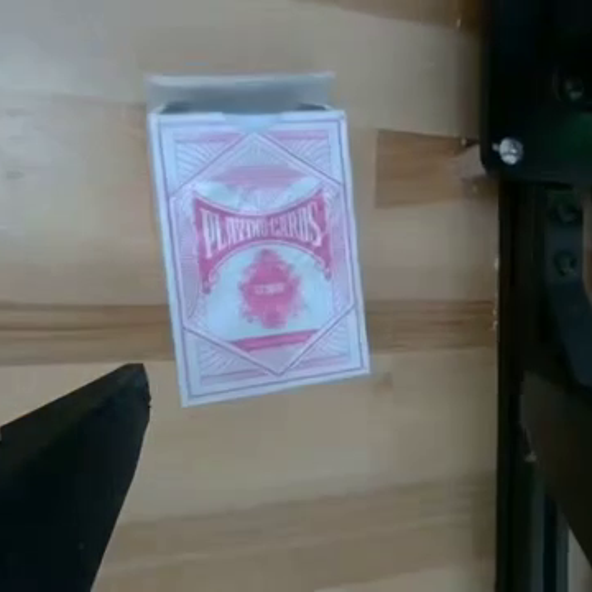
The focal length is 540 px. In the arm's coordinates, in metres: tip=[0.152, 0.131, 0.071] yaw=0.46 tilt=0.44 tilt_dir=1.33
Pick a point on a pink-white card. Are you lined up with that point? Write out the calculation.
Pink-white card: pixel (249, 170)
Spot straight below the gripper: (249, 344)
Error right in the image ≈ -0.001 m
Error up in the image ≈ 0.059 m
Image right, in the arm's axes = (cos(yaw), sin(yaw)) = (cos(0.46), sin(0.46)) = (0.896, 0.444)
Image up, in the arm's axes = (-sin(yaw), cos(yaw)) = (-0.444, 0.896)
Move = error right × image right + error up × image up = -0.001 × (0.896, 0.444) + 0.059 × (-0.444, 0.896) = (-0.027, 0.052) m
Target = tip + move = (0.152, 0.131) + (-0.027, 0.052) = (0.125, 0.183) m
Distance to move = √((-0.027)² + 0.052²) = 0.059 m
Lined up (within 0.02 m)? 0.059 ≥ 0.02, so no
